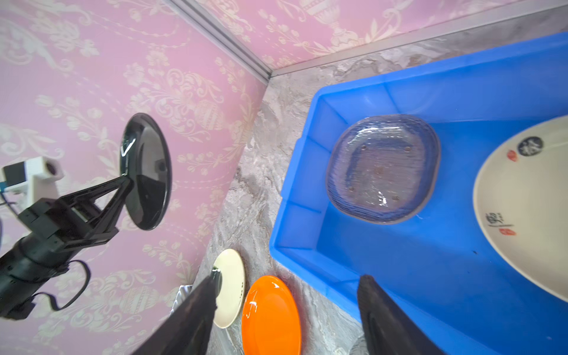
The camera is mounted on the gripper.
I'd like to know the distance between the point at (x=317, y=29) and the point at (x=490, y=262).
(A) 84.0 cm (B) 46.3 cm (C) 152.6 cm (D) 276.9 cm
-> B
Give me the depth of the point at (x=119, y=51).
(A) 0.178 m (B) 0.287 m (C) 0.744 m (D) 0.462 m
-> D
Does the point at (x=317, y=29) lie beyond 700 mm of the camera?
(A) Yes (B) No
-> B
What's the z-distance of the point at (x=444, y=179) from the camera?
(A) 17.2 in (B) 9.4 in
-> B
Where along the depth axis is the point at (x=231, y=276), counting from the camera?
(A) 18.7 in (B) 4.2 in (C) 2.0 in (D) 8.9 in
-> A
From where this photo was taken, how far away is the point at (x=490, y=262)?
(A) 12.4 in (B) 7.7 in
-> B
